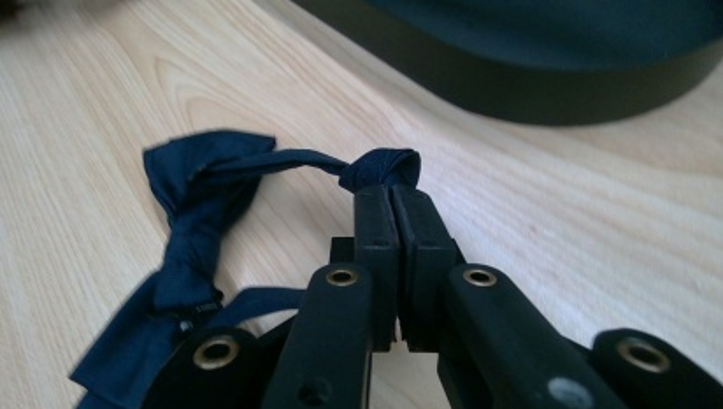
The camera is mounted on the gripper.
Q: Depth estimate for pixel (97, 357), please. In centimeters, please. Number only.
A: 10.3
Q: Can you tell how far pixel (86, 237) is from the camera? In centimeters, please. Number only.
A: 15.7
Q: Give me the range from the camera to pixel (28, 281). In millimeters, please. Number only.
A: 150
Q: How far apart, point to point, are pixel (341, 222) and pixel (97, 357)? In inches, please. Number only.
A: 3.3
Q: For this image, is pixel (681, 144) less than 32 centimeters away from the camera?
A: yes
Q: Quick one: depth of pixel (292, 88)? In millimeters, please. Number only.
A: 184
